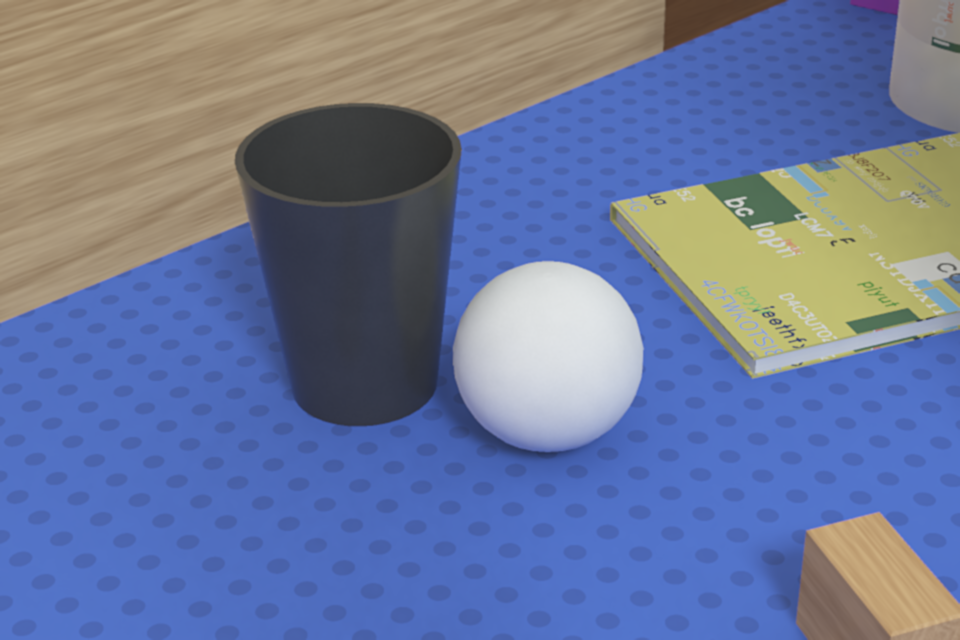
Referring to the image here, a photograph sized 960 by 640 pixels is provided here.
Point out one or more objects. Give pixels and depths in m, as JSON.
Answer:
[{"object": "cup", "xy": [355, 255], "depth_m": 0.564}]

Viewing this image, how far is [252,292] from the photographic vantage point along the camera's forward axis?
69.4 centimetres

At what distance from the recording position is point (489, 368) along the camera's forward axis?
56.4 centimetres

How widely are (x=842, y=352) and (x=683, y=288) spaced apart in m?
0.072

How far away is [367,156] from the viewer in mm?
623

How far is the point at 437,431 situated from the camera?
61.1 cm

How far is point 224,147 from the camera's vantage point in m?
1.064

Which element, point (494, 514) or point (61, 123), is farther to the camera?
point (61, 123)

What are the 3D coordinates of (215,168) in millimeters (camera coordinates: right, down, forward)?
(-168, -96, 1066)

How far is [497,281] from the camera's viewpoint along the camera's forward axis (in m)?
0.580

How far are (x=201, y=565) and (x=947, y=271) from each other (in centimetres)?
32.4

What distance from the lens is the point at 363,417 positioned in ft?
2.005

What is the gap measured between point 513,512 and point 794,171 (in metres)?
0.261

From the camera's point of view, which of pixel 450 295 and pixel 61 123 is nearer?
pixel 450 295

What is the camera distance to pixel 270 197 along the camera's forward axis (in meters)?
0.559

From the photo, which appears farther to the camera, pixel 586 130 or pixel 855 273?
pixel 586 130

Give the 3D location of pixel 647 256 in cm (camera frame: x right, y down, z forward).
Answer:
(7.1, -2.7, 71.0)

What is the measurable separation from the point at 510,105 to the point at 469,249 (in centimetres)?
52.1
